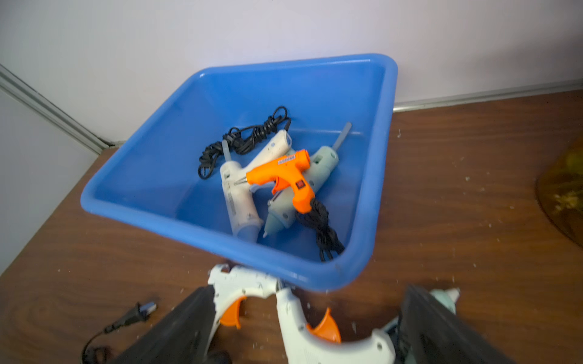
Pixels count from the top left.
Question: I need to center on the orange trigger located at (326,331). Shift left or right? Tell me briefly.
Answer: Right, I think.

Question: lateral offset of the blue storage box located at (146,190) from the end effector's fingertips. Tell me briefly.
Answer: That's 10.8 inches left.

Question: How far ahead along the tool axis is the blue storage box from the TCP? Tell me briefly.
Answer: 9.7 inches.

Question: How far forward must the end effector still travel before its fingertips draw level with the orange trigger located at (326,331)? Tell me briefly.
Answer: Something like 2.6 inches.

